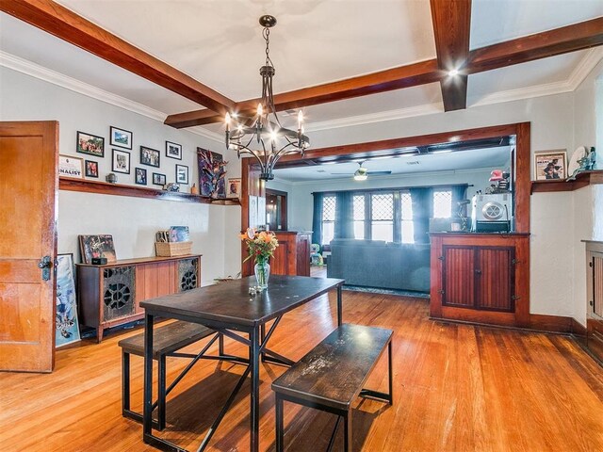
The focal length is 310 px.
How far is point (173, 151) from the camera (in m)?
4.410
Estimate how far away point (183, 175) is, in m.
4.535
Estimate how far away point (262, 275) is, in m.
2.133
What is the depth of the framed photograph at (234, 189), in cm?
518.4
